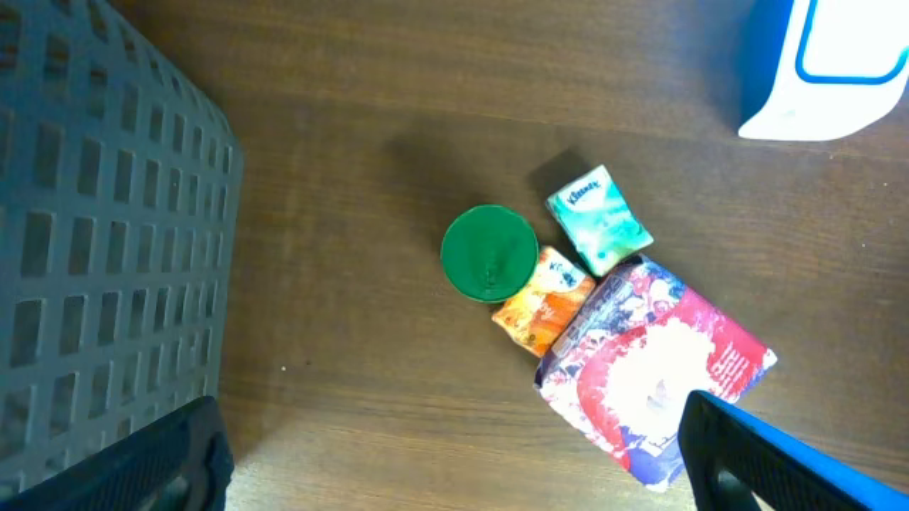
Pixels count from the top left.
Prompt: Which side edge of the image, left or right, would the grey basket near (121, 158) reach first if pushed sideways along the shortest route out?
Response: Left

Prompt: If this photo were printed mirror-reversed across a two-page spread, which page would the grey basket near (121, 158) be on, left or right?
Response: Right

